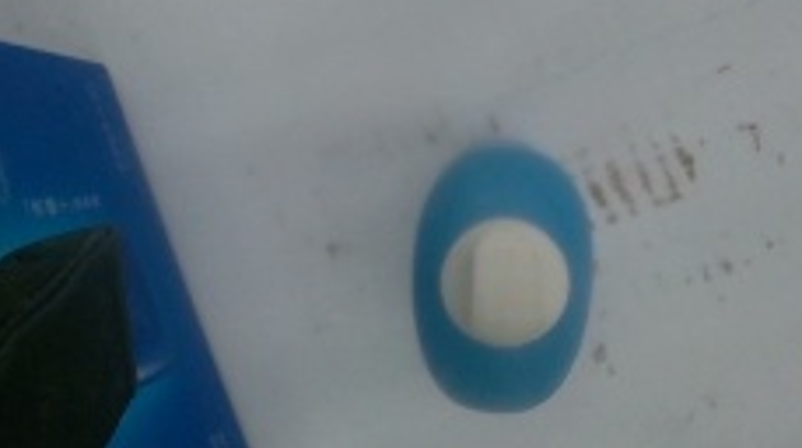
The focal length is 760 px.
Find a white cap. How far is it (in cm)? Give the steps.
Pixel: (502, 278)
Edges: (443, 281), (569, 281)
Span in the image = 569 - 443 = 126 px
True span ≈ 3.2 cm
Depth = focal length × true span / span in the image = 760 × 3.2 / 126 = 19.3 cm
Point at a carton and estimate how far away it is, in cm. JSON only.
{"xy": [169, 411], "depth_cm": 34.0}
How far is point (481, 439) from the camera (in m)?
0.39
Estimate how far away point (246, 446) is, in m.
0.40
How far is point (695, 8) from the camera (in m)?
0.36
